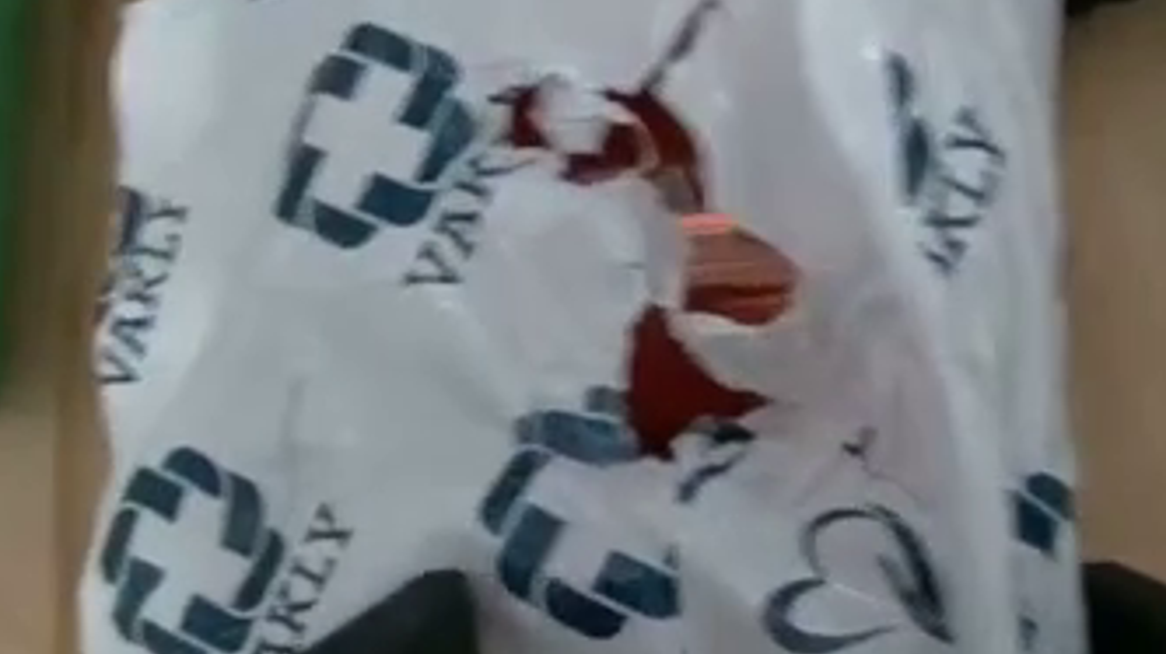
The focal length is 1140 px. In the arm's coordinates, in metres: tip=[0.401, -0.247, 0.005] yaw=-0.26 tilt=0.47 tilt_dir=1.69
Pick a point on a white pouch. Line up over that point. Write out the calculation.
White pouch: at (618, 431)
Going straight down, the gripper lands at: (760, 603)
Gap right in the picture ≈ -0.012 m
Gap up in the picture ≈ 0.017 m
Picture right, in the arm's axes = (cos(yaw), sin(yaw)) = (cos(-0.26), sin(-0.26)) = (0.966, -0.257)
Picture up, in the arm's axes = (-sin(yaw), cos(yaw)) = (0.257, 0.966)
Move = gap right × picture right + gap up × picture up = -0.012 × (0.966, -0.257) + 0.017 × (0.257, 0.966) = (-0.007, 0.020) m
Target = tip + move = (0.401, -0.247) + (-0.007, 0.020) = (0.394, -0.227) m
Distance to move = √((-0.007)² + 0.020²) = 0.021 m
Already lined up (within 0.02 m)? 0.021 ≥ 0.02, so no
